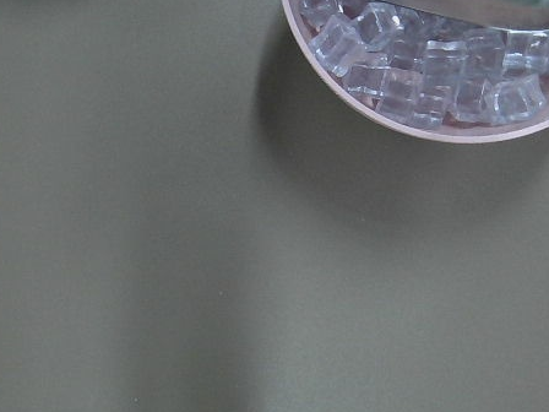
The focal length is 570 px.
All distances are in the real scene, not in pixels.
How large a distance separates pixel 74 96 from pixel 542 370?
0.37m

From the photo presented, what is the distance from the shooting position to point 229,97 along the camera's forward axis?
0.39m

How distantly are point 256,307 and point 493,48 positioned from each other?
220 mm

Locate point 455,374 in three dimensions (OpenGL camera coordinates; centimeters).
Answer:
(12.3, -11.5, -38.6)

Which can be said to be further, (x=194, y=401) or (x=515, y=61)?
(x=194, y=401)

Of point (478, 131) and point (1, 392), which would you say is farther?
point (1, 392)

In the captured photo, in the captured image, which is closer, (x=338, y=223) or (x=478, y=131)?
(x=478, y=131)

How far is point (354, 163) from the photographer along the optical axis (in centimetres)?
39.1

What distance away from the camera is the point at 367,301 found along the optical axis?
0.39 metres

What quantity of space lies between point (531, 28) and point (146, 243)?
10.64 inches

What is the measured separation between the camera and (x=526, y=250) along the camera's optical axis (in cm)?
38.7

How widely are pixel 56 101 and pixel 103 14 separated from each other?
0.07m

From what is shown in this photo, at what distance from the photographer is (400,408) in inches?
15.22

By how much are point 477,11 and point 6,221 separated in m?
0.33

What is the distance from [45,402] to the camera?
39.3 cm

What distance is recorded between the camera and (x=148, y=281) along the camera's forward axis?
0.39 metres

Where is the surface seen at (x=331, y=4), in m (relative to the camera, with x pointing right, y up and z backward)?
(0.034, 0.119, -0.340)

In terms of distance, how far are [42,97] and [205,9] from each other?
130mm

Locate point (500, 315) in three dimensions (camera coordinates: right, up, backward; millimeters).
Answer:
(153, -74, -386)

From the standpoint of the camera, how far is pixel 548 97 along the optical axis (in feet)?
1.07

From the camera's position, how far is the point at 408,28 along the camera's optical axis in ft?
1.09
